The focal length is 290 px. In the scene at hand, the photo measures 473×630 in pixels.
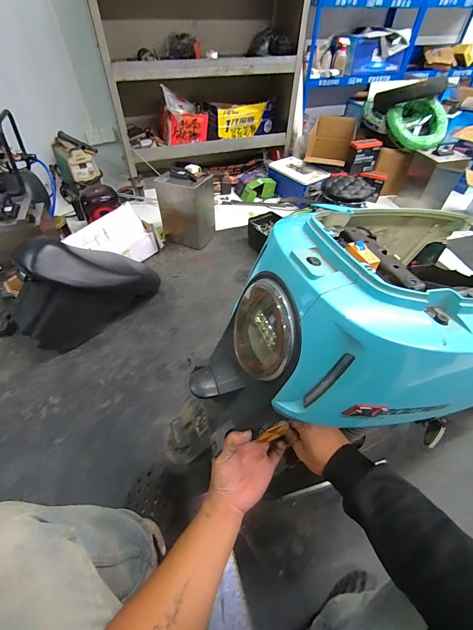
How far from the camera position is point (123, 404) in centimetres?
96.6

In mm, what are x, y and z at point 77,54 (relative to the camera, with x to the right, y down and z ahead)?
(-870, -1429, 1588)

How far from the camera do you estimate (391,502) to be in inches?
15.07

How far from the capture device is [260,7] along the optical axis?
5.262 ft

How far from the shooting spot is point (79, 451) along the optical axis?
2.825ft

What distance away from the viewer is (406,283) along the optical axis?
1.172ft

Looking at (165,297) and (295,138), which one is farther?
(295,138)

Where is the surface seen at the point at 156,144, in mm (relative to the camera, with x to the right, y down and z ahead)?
(-460, -984, 1668)

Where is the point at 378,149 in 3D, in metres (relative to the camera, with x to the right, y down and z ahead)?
(0.811, -0.948, 1.655)

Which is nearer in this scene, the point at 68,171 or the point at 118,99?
the point at 118,99

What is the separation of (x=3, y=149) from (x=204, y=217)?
886 millimetres

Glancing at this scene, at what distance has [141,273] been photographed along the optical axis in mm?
1191

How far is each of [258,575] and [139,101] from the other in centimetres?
205.9

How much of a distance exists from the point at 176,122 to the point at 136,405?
1.527 metres

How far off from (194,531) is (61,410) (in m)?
0.739

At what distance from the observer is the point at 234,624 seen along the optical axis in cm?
64.4

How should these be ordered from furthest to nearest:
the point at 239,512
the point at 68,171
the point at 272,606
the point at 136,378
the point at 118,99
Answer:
the point at 68,171 → the point at 118,99 → the point at 136,378 → the point at 272,606 → the point at 239,512

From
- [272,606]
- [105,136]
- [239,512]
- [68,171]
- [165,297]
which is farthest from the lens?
[105,136]

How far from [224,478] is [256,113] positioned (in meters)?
2.021

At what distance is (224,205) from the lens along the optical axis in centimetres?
176.9

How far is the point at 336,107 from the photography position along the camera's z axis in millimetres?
2016

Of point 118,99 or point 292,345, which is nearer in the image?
point 292,345

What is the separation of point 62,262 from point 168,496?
755mm
